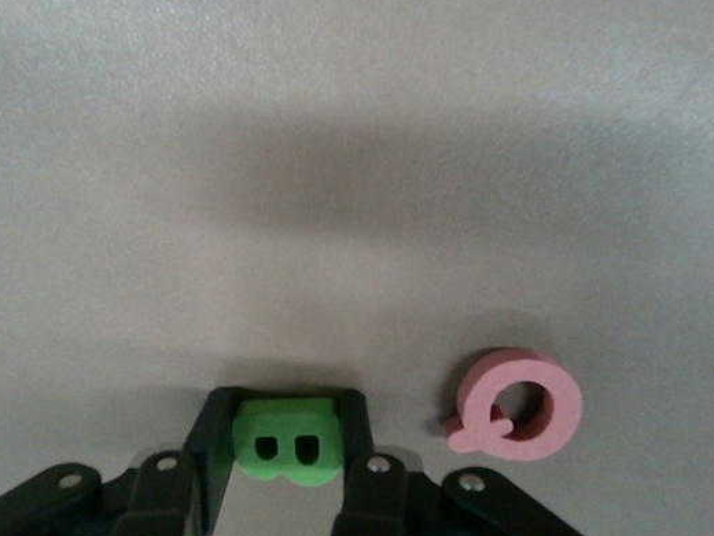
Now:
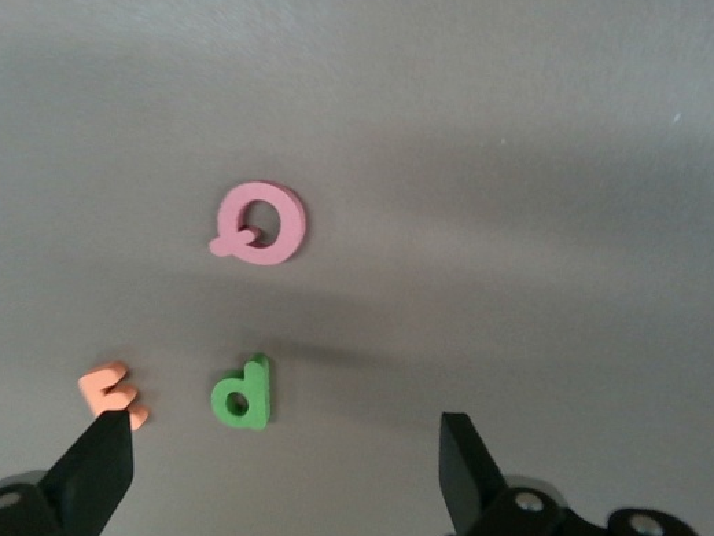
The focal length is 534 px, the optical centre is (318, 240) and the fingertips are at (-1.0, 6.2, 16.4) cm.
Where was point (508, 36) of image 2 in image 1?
out of view
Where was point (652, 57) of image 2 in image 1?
out of view
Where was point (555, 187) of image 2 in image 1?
out of view
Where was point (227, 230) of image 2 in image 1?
[476, 420]
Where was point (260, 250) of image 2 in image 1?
[519, 444]
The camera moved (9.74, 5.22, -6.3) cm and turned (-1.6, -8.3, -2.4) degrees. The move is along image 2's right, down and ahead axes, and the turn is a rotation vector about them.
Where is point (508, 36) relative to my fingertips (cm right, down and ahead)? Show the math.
Match in image 1: out of view, so can't triangulate
Estimated depth ≈ 17.7 cm
Right of the camera = (x - centre x) · depth / focal length = (508 - 318) · 17.7 / 534 = 6.3 cm
Down from the camera = (y - centre y) · depth / focal length = (36 - 240) · 17.7 / 534 = -6.8 cm
From the fingertips = (right, down, depth) - fingertips = (6.3, -6.8, 17.7) - (-1.0, 6.2, 16.4) = (7.3, -13.0, 1.3) cm
Between the fingers? no
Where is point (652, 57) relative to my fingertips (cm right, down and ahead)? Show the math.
Match in image 1: out of view, so can't triangulate
Estimated depth ≈ 17.1 cm
Right of the camera ≈ 10.8 cm
Down from the camera ≈ -6.0 cm
From the fingertips = (right, down, depth) - fingertips = (10.8, -6.0, 17.1) - (-1.0, 6.2, 16.4) = (11.8, -12.2, 0.7) cm
Between the fingers? no
